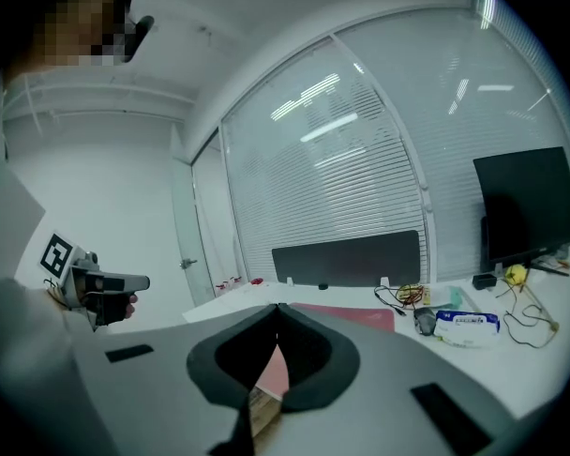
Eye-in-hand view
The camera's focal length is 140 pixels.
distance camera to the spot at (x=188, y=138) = 1669 millimetres
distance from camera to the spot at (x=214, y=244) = 1980 millimetres
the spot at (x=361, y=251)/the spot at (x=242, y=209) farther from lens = the spot at (x=242, y=209)
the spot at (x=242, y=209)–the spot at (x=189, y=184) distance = 1327 millimetres
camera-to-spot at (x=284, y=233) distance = 892 millimetres
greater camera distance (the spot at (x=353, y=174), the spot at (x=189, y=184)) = the spot at (x=189, y=184)
